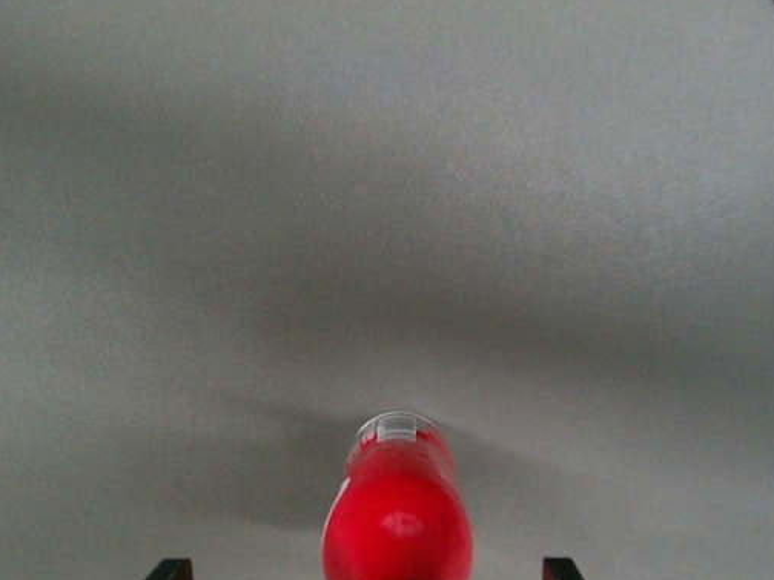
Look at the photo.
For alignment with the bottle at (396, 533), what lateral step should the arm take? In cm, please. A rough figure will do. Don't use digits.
Right one centimetre
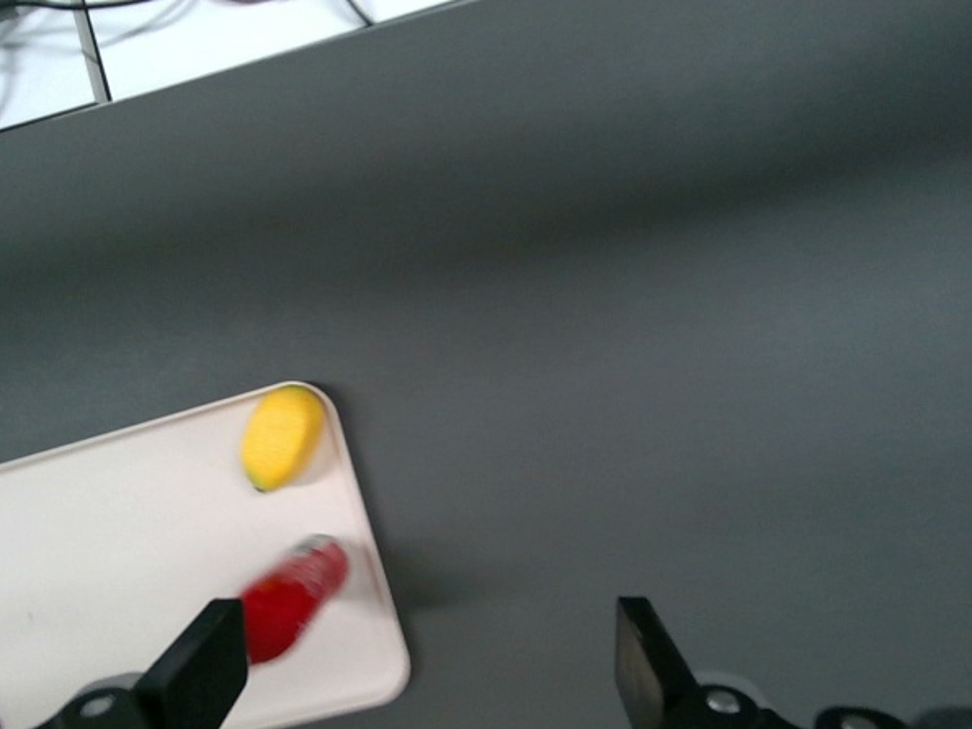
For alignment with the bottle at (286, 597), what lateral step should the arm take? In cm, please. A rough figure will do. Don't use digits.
Left ten centimetres
